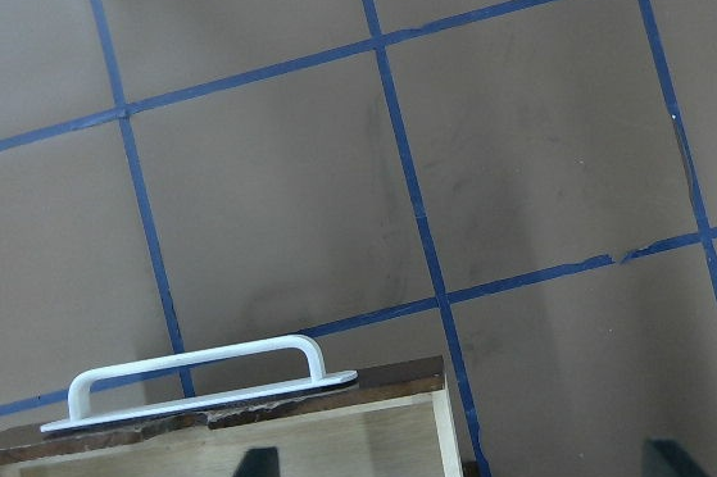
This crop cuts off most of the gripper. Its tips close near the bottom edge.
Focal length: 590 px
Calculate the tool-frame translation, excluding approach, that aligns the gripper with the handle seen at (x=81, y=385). The sideways and vertical offset from the gripper's axis to the handle seen at (x=81, y=385) is 23.0 centimetres left and 5.9 centimetres down.
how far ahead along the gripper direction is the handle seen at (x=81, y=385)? Measured along the approach axis, the fingertips are short of the handle seen at (x=81, y=385) by 22.4 centimetres.
